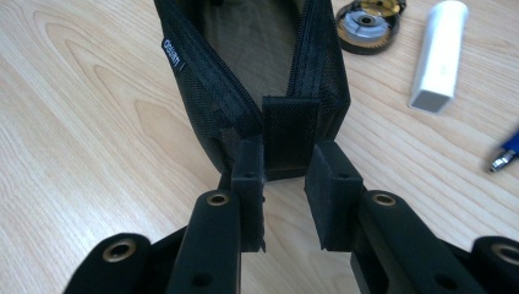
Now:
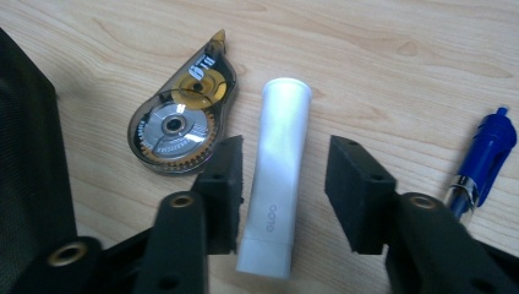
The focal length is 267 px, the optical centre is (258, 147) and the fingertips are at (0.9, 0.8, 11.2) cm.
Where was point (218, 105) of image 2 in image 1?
[396, 16]
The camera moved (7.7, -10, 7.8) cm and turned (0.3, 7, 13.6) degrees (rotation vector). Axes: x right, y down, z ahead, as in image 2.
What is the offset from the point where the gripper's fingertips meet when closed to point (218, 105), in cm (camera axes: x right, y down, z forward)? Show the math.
Match in image 1: (396, 16)
Lens distortion: small
Corrected for the turn = (396, 16) rotated by (-0.3, -7, -13.6) degrees = (325, 0)
Shift in x = 325 - 218 = 107 px
Pixels from centre = 325 - 258 = 67 px
Depth = (focal length × move right - pixels from centre × move ahead) / shift = (267 × 7.7 - 67 × 7.8) / 107 = (2055.9 - 522.6) / 107 = 1533.3 / 107 = 14.3 cm
Right of the camera = (x - centre x) × depth / focal length = (218 - 258) × 14.3 / 267 = -2.1 cm
Down from the camera = (y - centre y) × depth / focal length = (105 - 147) × 14.3 / 267 = -2.2 cm
Offset = (right, down, depth) - fingertips = (-2.1, -2.2, 14.3) - (0.9, 0.8, 11.2) = (-3.0, -3.0, 3.1) cm
Would closing now pinch that exact spot? no
